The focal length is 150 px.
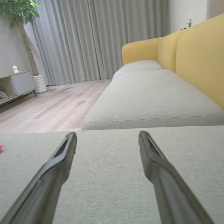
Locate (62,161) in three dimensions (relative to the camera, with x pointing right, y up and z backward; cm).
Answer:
(-2.6, -2.6, -8.0)

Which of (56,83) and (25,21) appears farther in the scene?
(56,83)

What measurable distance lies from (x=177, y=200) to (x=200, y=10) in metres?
2.066

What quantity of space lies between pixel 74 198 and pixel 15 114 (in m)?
2.239

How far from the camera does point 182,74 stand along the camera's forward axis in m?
1.219

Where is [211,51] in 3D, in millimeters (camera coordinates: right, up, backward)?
(450, 274, -728)

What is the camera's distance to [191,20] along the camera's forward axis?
1907 mm

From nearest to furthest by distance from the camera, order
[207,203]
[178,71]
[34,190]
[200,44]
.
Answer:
[34,190]
[207,203]
[200,44]
[178,71]

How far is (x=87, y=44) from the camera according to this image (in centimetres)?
356.4

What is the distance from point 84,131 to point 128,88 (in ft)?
1.733

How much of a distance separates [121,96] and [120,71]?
1.204 metres

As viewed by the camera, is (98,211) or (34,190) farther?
(98,211)

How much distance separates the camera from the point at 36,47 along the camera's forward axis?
3.668 meters

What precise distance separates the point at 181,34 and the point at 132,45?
1.496 meters

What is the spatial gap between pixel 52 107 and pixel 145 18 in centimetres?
259.7

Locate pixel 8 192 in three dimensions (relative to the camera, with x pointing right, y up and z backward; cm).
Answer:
(-17.7, -13.8, -24.3)

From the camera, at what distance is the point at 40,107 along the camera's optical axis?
220.6 centimetres

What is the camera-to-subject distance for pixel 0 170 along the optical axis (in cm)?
30.3

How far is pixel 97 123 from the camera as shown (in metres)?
0.603

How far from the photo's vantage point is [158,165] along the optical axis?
78mm

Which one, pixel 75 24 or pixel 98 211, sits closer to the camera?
pixel 98 211

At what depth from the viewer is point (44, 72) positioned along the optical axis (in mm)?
3908

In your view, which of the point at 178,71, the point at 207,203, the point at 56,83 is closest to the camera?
the point at 207,203
